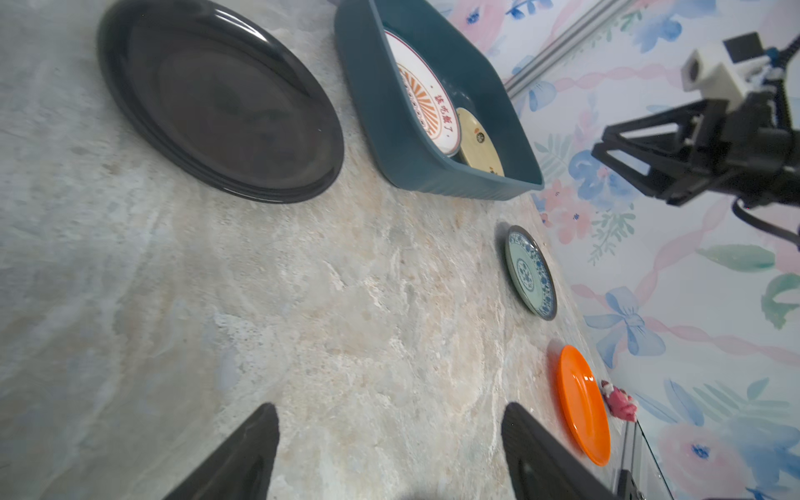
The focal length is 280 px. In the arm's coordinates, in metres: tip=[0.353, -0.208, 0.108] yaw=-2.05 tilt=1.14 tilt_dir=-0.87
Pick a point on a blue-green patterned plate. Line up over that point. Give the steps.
Blue-green patterned plate: pixel (529, 269)
Where the gripper would land: (286, 419)
Error right in the image ~ 0.379 m
Error up in the image ~ 0.215 m
Image right, in the arm's axes = (cos(yaw), sin(yaw)) = (cos(-2.05), sin(-2.05)) = (-0.461, -0.887)
Image up, in the arm's axes = (-sin(yaw), cos(yaw)) = (0.887, -0.461)
Move = error right * image right + error up * image up = 0.379 * (-0.461, -0.887) + 0.215 * (0.887, -0.461) = (0.016, -0.435) m
New position = tip + move = (0.353, -0.208) + (0.016, -0.435) = (0.369, -0.643) m
Length of the move = sqrt(0.016**2 + (-0.435)**2) = 0.435 m
Already lined up (within 0.02 m)? 0.435 >= 0.02, so no
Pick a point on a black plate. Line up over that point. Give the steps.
Black plate: pixel (221, 98)
Where the gripper would land: (286, 419)
Error right in the image ~ -0.087 m
Error up in the image ~ 0.187 m
Image right, in the arm's axes = (cos(yaw), sin(yaw)) = (cos(-2.05), sin(-2.05)) = (-0.461, -0.887)
Image up, in the arm's axes = (-sin(yaw), cos(yaw)) = (0.887, -0.461)
Move = error right * image right + error up * image up = -0.087 * (-0.461, -0.887) + 0.187 * (0.887, -0.461) = (0.206, -0.009) m
New position = tip + move = (0.353, -0.208) + (0.206, -0.009) = (0.559, -0.217) m
Length of the move = sqrt(0.206**2 + (-0.009)**2) = 0.206 m
Already lined up (within 0.02 m)? 0.206 >= 0.02, so no
